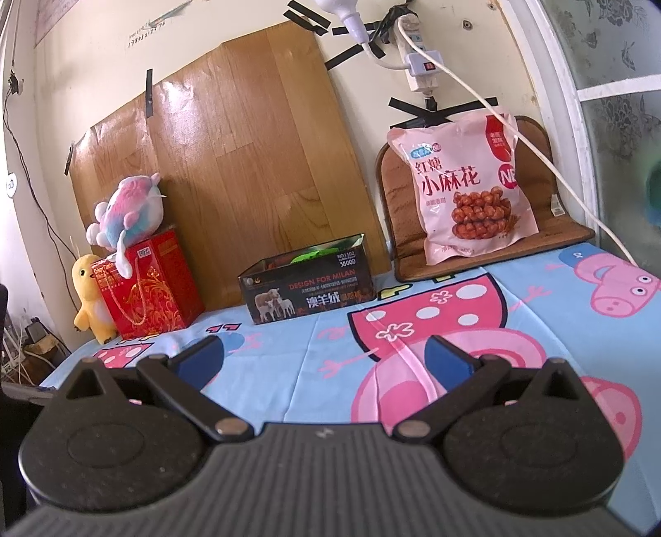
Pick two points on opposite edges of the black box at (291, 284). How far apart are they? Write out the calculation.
Actual size ≈ 20.1 cm
Edges: (243, 296), (368, 266)
Size in pixels = √((368 - 243)² + (296 - 266)²) = 129 px
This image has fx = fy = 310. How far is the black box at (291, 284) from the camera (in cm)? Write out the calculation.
Depth = focal length × actual size / size in pixels = 310 × 20.1 / 129 = 48.3 cm
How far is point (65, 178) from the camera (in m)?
0.65
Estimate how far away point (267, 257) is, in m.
0.63
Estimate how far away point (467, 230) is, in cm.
45.2
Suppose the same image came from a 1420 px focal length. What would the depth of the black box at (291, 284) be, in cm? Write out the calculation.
Depth = focal length × actual size / size in pixels = 1420 × 20.1 / 129 = 221.3 cm
